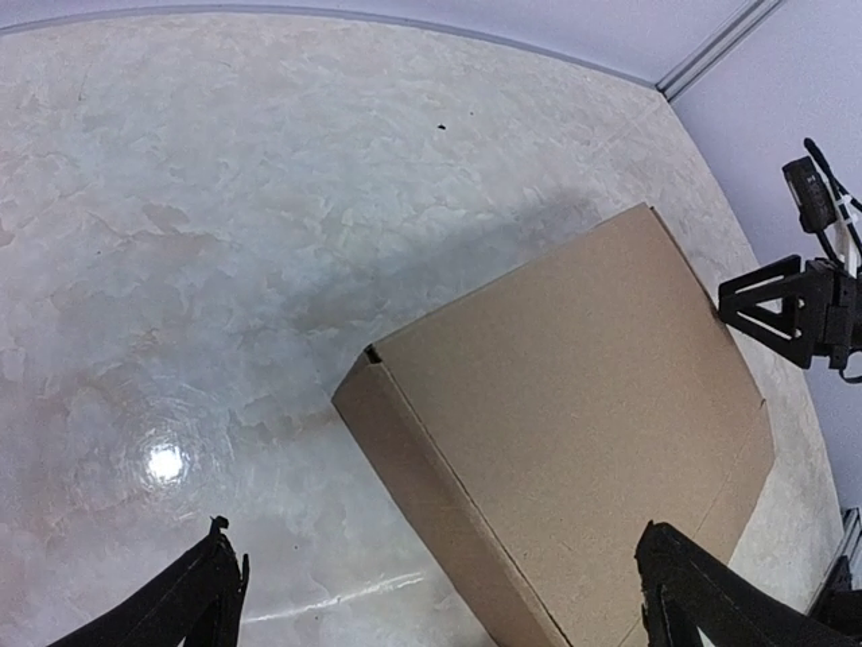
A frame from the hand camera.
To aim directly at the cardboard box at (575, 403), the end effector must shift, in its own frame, down.
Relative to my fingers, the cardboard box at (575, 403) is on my right.
